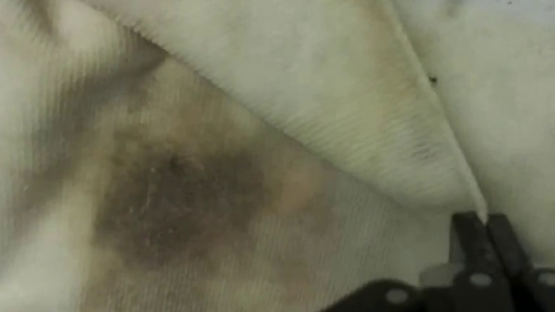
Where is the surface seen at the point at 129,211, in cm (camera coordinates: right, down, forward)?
(-5.6, 2.1, 24.3)

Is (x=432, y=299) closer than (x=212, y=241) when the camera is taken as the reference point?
Yes

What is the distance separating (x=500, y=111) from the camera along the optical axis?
7.88 inches

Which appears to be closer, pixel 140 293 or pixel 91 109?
pixel 91 109

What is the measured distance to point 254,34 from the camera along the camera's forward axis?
20.5 cm

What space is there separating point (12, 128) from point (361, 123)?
0.123 m

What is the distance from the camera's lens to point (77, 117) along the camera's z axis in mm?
227

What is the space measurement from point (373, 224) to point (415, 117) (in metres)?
0.056

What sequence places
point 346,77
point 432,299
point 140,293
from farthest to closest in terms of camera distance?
point 140,293 → point 346,77 → point 432,299

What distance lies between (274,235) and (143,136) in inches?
2.42

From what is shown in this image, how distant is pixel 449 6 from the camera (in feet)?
0.664

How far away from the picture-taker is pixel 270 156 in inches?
8.98

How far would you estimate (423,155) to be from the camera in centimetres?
19.3

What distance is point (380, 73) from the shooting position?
0.194 metres

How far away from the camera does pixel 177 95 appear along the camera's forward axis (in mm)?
226

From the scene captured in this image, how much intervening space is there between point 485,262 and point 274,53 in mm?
105

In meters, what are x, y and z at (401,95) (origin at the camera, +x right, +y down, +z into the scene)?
(0.040, -0.019, 0.192)

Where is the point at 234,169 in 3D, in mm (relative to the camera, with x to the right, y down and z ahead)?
(-16, 5, 232)

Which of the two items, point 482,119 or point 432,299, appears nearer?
point 432,299

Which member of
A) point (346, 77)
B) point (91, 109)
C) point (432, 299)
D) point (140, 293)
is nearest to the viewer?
point (432, 299)

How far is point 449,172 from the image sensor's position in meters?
0.192

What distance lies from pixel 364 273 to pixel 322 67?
8.8 cm

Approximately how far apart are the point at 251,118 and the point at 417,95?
6.4 cm
